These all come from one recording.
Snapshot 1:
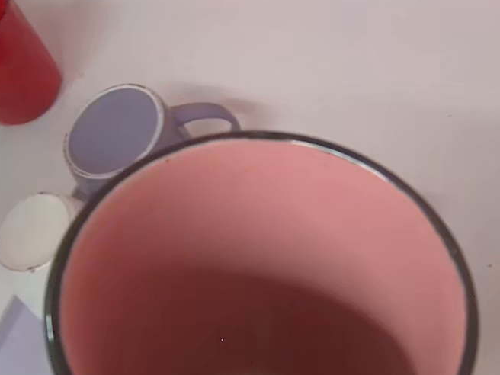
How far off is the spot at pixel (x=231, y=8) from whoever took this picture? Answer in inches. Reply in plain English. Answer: In camera coordinates, the spot at pixel (x=231, y=8) has a depth of 21.0 inches.
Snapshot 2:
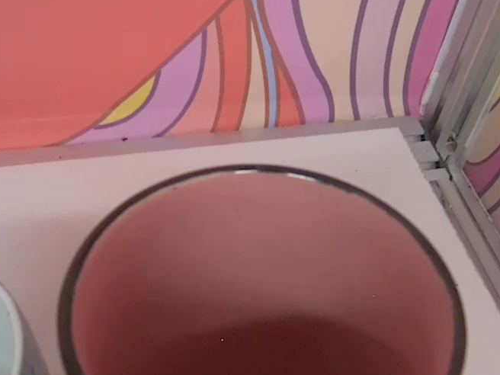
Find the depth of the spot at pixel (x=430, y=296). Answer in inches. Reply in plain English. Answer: The spot at pixel (x=430, y=296) sits 4.5 inches from the camera.
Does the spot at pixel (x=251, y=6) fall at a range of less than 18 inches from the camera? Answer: yes
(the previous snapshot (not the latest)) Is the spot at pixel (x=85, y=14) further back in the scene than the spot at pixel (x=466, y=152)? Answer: yes
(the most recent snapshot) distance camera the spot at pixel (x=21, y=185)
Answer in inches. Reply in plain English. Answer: The distance between the camera and the spot at pixel (x=21, y=185) comes out to 13.3 inches.
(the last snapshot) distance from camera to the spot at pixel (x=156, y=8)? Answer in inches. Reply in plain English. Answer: Measured from the camera, the spot at pixel (x=156, y=8) is 13.8 inches away.
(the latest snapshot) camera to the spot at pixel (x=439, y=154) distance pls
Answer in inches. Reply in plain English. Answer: From where the picture was taken, the spot at pixel (x=439, y=154) is about 16.6 inches away.
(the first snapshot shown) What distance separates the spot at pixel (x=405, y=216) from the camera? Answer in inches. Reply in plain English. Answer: Relative to the camera, the spot at pixel (x=405, y=216) sits at a depth of 4.4 inches.
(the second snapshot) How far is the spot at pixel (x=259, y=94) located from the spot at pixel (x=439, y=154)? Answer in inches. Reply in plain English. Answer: Straight-line distance, the spot at pixel (x=259, y=94) to the spot at pixel (x=439, y=154): 6.0 inches.
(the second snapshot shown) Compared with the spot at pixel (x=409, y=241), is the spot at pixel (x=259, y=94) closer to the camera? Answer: no
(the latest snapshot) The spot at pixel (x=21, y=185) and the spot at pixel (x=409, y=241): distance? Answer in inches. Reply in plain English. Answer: The distance separating the spot at pixel (x=21, y=185) and the spot at pixel (x=409, y=241) is roughly 11.2 inches.
